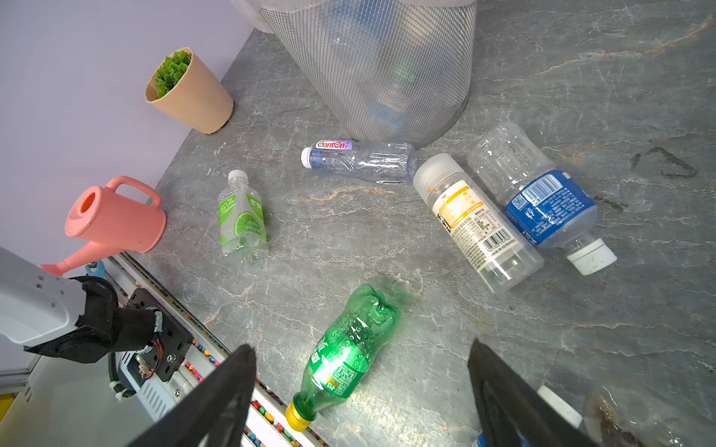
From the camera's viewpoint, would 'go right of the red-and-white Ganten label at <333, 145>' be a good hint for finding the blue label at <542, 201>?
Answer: yes
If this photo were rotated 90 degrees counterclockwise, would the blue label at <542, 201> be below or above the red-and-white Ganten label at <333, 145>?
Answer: above
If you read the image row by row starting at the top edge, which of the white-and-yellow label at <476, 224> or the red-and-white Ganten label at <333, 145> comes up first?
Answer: the red-and-white Ganten label
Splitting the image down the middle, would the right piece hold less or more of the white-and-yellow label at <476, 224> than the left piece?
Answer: more
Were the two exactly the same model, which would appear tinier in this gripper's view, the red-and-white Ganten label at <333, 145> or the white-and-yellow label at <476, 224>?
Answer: the red-and-white Ganten label
